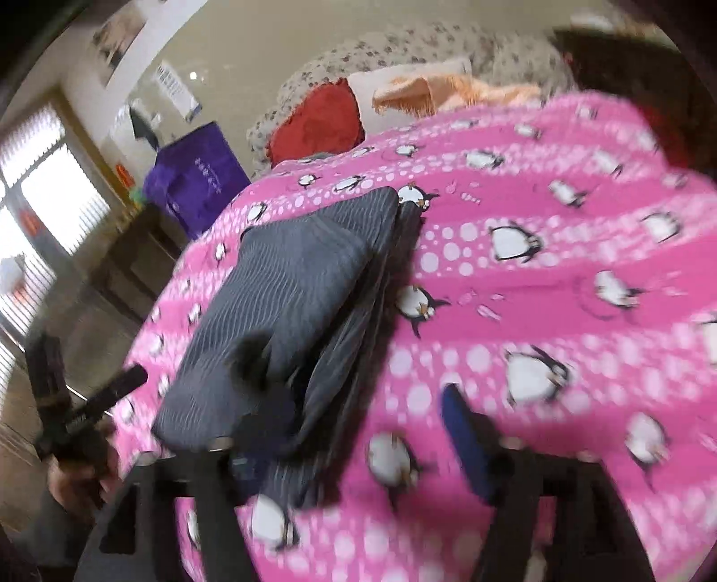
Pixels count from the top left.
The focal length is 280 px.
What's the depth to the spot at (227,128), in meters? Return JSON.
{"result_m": 1.085}
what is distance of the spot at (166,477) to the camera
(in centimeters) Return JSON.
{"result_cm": 6.3}
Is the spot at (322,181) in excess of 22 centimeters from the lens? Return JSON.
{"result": true}
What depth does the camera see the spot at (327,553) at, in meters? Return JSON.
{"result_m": 0.142}
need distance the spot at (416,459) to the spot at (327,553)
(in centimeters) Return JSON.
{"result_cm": 9.8}
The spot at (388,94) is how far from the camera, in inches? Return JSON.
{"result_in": 22.8}
